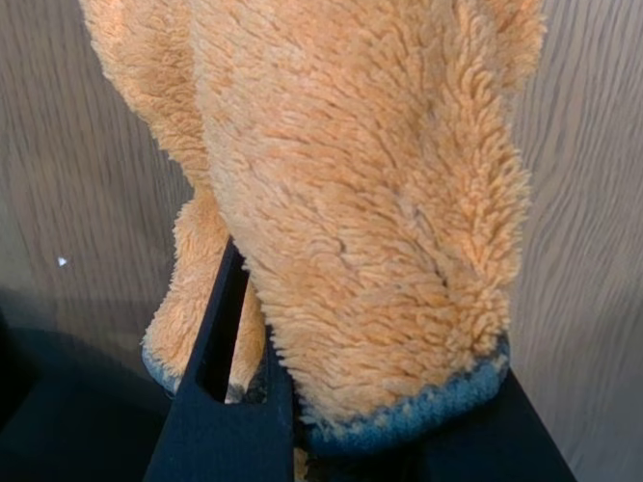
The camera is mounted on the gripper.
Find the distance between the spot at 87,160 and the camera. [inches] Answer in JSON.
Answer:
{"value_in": 17.7}
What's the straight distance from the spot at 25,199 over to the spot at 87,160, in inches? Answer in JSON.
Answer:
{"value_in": 2.6}
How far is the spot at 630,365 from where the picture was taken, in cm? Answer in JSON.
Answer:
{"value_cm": 55.5}
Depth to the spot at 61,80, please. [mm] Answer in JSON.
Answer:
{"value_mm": 414}
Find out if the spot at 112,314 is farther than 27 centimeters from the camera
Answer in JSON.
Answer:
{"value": true}
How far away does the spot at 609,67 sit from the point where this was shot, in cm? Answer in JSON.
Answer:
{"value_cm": 40.6}
